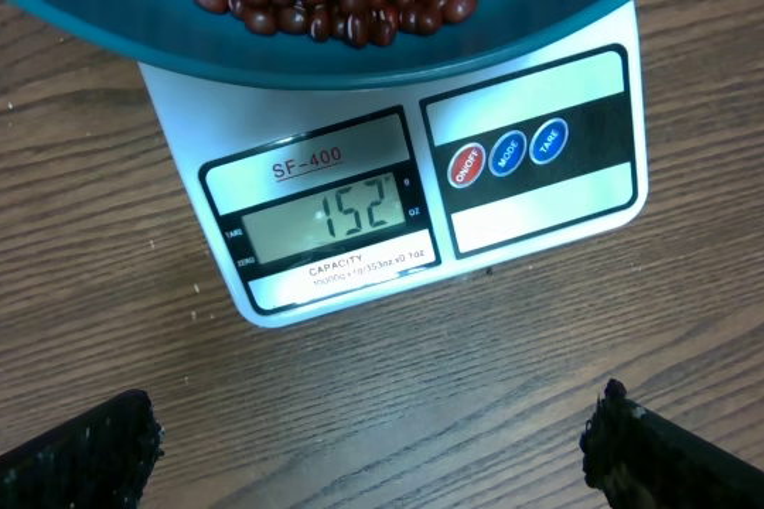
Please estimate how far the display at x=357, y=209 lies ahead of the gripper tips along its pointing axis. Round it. 8 cm
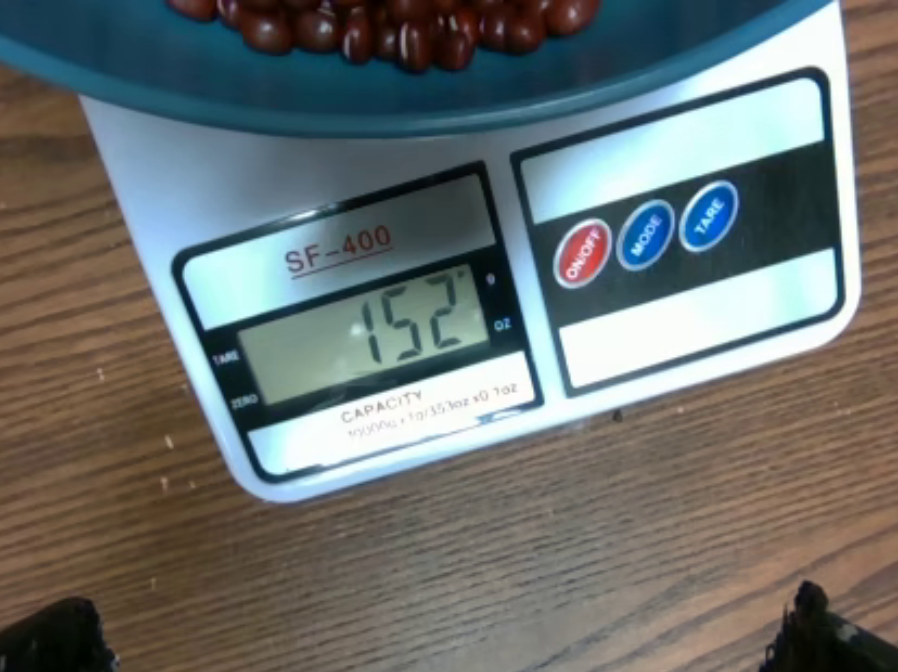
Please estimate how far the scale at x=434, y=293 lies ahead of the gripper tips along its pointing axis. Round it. 8 cm
